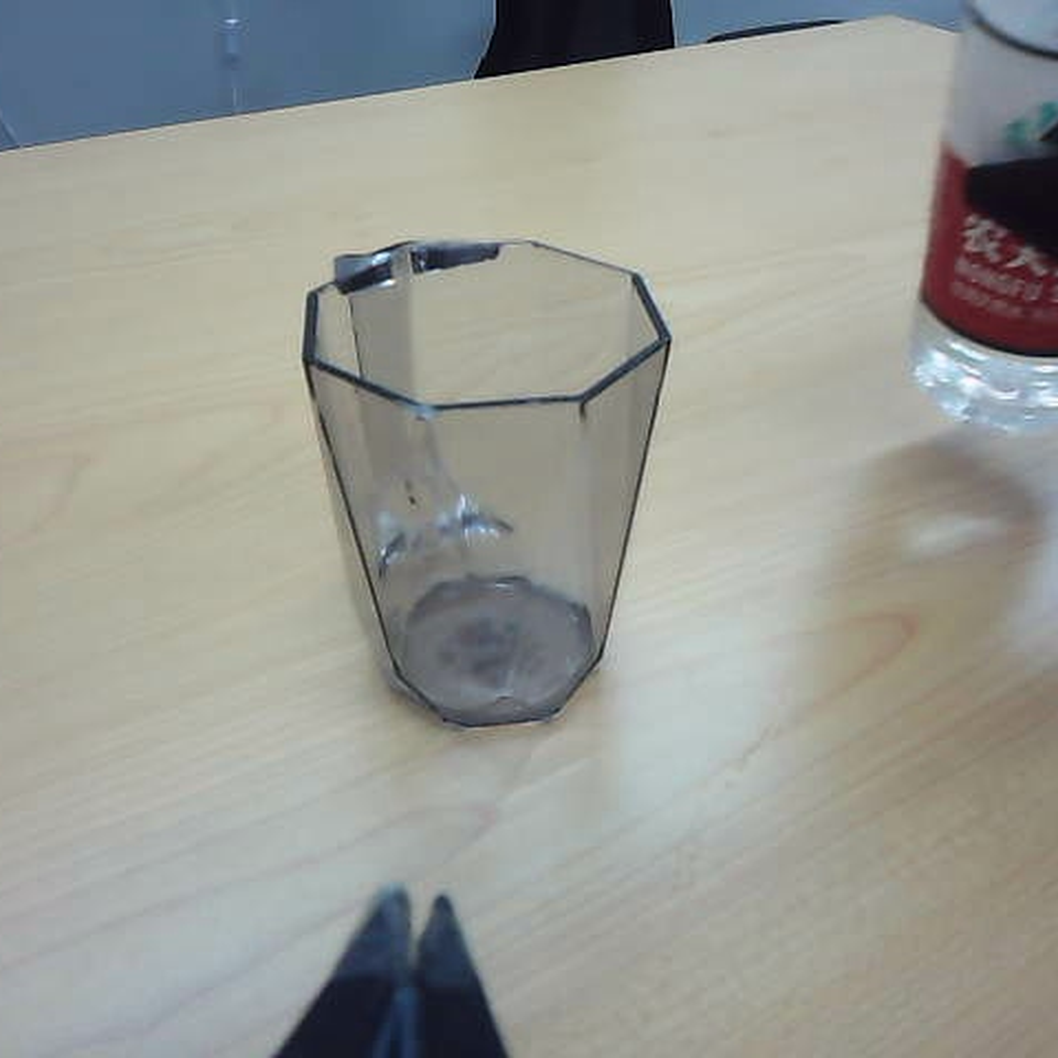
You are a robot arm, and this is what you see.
**Which fits the blank to make this false, farther from or closer to: 'the mug is ___ the camera than the bottle at 1015,364'?
(a) farther from
(b) closer to**
(a) farther from

**If the bottle at 1015,364 and the mug swapped places, would the bottle at 1015,364 look smaller to the camera afterward?
(a) no
(b) yes**
(a) no

**If the bottle at 1015,364 were pushed sideways toward the image's middle, would it go right or left?
(a) left
(b) right**
(a) left

